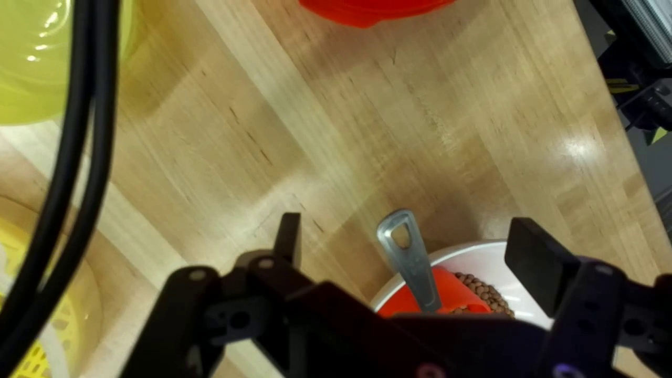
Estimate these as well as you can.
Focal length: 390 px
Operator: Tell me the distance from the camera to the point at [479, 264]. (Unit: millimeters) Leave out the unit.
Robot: 262
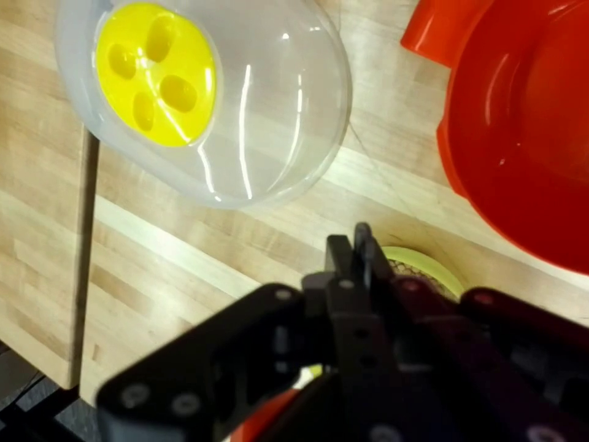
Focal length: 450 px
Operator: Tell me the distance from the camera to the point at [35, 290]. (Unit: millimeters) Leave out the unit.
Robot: 522
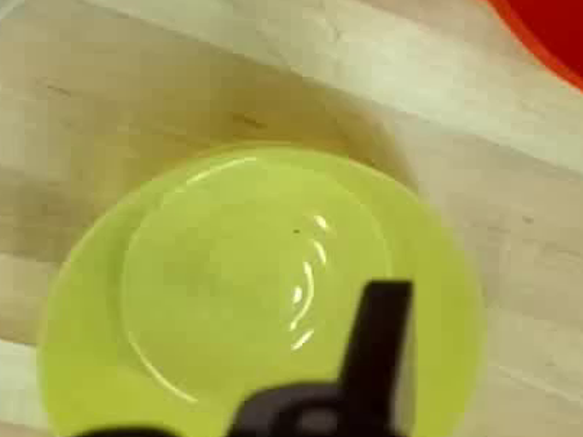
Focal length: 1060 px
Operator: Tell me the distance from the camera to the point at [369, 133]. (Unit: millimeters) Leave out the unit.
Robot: 323
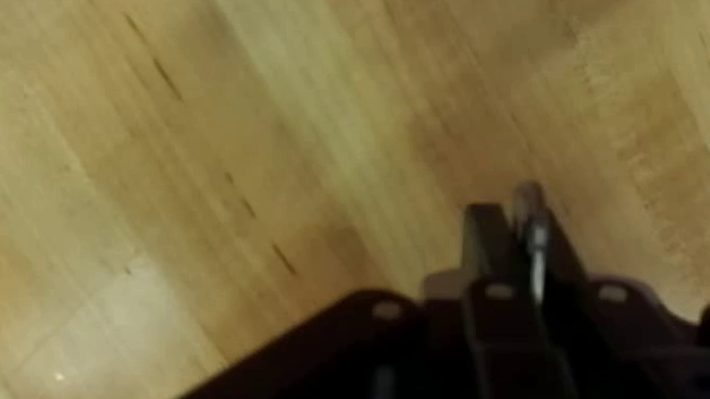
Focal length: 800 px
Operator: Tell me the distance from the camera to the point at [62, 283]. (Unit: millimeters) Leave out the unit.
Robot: 218
